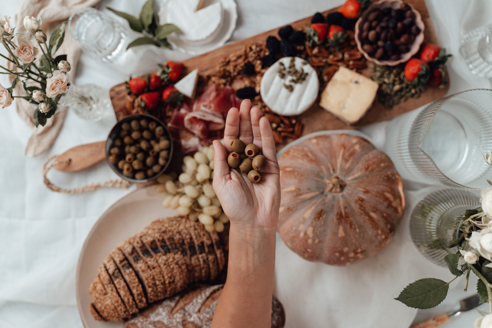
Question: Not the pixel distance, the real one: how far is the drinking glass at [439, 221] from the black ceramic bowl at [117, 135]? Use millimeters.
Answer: 557 millimetres

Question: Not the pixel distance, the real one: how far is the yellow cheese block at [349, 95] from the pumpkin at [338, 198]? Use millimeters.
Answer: 206 millimetres

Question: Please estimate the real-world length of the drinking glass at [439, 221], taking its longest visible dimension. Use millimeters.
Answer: 115 millimetres

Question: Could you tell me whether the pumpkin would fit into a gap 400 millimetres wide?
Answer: Yep

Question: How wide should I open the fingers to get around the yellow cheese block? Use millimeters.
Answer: 94 millimetres

